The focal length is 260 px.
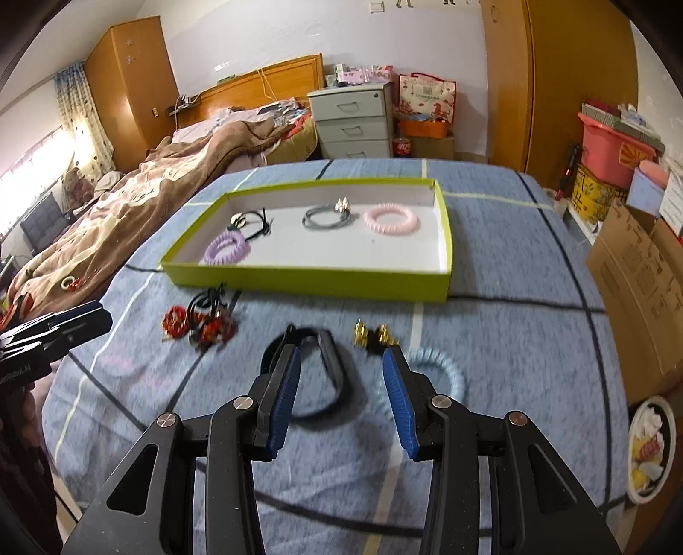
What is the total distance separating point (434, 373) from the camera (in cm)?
15.1

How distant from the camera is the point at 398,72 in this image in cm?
120.7

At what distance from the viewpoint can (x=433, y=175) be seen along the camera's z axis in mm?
328

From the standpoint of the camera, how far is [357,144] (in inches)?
49.36

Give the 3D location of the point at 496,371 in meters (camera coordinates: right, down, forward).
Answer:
(0.100, 0.054, 0.140)

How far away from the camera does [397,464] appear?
0.116m

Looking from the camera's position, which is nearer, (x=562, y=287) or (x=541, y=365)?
(x=541, y=365)

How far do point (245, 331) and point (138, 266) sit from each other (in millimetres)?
249

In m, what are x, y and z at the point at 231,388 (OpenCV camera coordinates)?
(-0.075, 0.070, 0.161)

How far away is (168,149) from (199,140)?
38.7 centimetres

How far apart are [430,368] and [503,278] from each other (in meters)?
0.105

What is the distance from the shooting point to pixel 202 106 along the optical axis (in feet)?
5.207

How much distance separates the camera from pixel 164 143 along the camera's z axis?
163.0 centimetres

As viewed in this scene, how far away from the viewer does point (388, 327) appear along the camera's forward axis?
0.170 metres

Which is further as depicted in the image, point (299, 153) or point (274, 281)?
point (299, 153)

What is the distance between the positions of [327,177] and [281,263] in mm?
190

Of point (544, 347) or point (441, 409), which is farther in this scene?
point (544, 347)

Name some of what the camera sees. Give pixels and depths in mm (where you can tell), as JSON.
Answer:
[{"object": "lime-green tray", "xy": [299, 278], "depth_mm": 194}, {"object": "pale blue coil tie", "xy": [447, 368]}, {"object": "black band", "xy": [329, 363]}]
